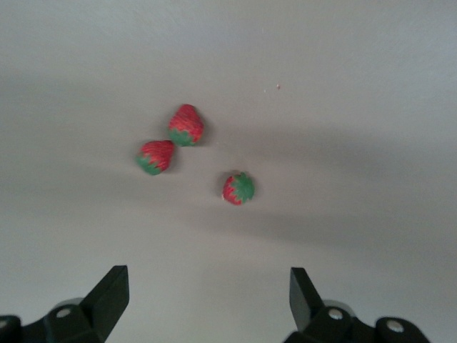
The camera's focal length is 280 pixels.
Test item: indicate whether the strawberry at pixel (186, 124) is located left or right of the gripper.
Left.
How far ahead, along the approach direction, is the strawberry at pixel (186, 124) from the gripper fingers? In meters, please.
About 0.088 meters.
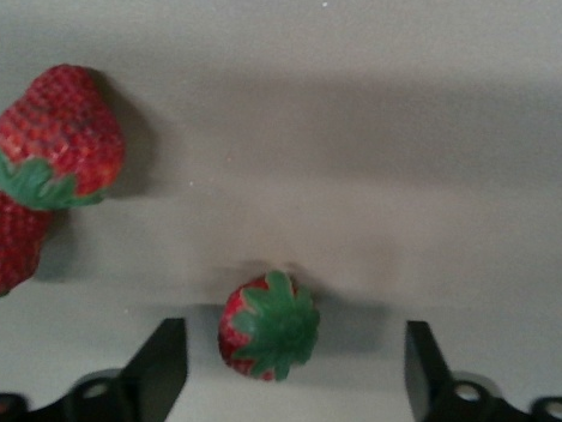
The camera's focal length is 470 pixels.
Test item: indicate whether the strawberry at pixel (56, 152) is located left or right of the gripper.
Left.
